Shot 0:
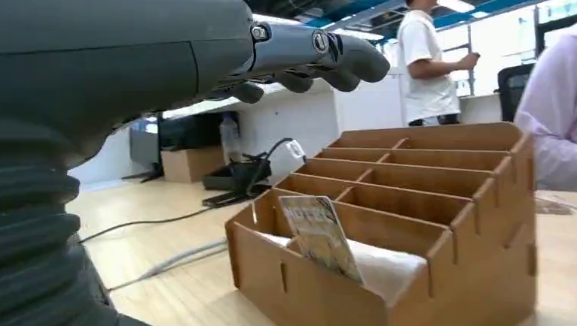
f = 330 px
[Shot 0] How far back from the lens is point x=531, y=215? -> 8.1 inches
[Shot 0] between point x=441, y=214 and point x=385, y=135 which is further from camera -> Point x=385, y=135
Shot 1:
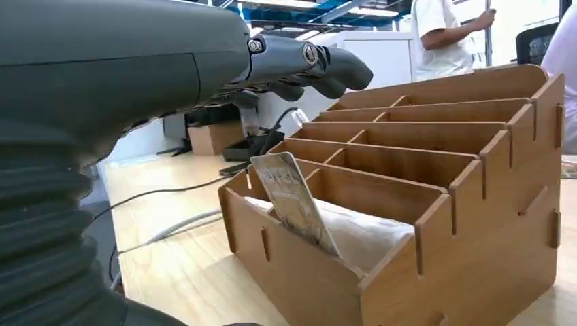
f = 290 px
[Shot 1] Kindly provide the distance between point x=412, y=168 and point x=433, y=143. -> 0.9 inches
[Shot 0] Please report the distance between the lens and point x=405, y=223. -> 7.6 inches
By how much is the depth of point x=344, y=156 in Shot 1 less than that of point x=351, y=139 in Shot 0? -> 5.3 inches
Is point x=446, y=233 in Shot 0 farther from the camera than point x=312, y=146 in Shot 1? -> No
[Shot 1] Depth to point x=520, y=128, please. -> 5.4 inches
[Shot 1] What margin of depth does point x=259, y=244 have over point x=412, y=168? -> 1.8 inches
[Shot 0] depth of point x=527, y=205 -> 7.9 inches
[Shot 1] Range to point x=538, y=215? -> 6.2 inches
